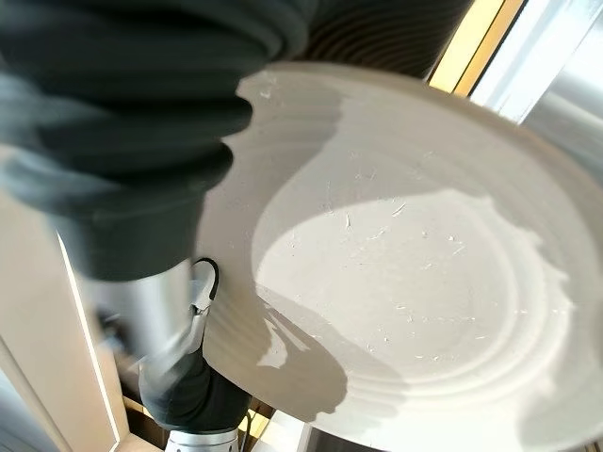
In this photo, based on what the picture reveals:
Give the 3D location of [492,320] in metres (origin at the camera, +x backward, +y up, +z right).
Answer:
(-0.164, -0.044, 0.113)

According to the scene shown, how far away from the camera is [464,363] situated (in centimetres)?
17.5

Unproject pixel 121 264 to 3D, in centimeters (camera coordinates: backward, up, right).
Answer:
(-12.2, -1.0, -6.8)

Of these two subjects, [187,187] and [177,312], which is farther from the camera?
[177,312]

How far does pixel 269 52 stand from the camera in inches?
3.17

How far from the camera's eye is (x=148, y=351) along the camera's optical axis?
163 millimetres

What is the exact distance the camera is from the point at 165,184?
3.74 inches

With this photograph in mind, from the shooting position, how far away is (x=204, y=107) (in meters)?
0.101

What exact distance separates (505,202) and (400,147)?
5.1 cm

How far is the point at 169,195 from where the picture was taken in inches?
4.10

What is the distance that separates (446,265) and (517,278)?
0.106 ft

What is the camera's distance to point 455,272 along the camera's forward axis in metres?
0.159

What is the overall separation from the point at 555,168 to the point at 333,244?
9.9 cm

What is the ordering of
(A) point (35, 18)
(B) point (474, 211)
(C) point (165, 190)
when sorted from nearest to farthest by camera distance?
(A) point (35, 18), (C) point (165, 190), (B) point (474, 211)

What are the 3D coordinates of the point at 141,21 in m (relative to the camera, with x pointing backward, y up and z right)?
(-0.077, 0.056, -0.037)

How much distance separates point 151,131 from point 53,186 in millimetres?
37

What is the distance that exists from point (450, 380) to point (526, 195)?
0.387ft

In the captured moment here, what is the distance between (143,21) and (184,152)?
1.32 inches

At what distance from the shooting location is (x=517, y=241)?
0.138 meters

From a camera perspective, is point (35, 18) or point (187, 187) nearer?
point (35, 18)

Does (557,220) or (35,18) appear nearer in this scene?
(35,18)

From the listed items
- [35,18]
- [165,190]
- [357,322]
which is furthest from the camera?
[357,322]

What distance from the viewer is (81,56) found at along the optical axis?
0.253 ft
